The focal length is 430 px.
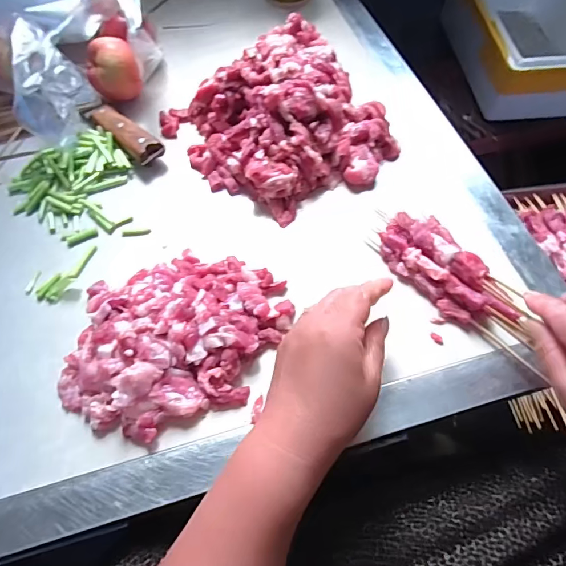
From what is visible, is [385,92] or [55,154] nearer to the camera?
[55,154]

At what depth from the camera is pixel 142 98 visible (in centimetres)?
54.7

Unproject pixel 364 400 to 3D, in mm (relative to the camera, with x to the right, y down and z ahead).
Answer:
(52, 75, 274)

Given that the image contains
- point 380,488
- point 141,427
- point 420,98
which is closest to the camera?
point 141,427

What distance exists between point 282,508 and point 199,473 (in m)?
0.094

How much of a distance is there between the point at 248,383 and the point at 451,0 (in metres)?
0.966

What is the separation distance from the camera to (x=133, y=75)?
0.508 meters

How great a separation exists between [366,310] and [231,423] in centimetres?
14.4

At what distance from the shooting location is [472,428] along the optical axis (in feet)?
2.670

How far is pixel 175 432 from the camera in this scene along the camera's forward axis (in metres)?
0.338

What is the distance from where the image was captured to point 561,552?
32.8cm

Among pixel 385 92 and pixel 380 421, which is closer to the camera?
pixel 380 421

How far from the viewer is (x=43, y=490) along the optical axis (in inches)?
12.58

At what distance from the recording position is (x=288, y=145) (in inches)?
17.40

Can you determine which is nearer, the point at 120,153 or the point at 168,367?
the point at 168,367

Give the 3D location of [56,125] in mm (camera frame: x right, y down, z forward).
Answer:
(-239, -166, 454)

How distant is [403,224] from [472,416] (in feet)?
1.870

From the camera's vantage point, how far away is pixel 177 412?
0.335 meters

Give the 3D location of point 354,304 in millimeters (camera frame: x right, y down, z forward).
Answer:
(49, 15, 296)

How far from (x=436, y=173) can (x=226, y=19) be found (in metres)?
0.401

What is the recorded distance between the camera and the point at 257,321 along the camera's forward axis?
36.8cm

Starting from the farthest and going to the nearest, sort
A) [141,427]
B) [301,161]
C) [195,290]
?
[301,161] → [195,290] → [141,427]

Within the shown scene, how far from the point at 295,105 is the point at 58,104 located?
0.840 feet
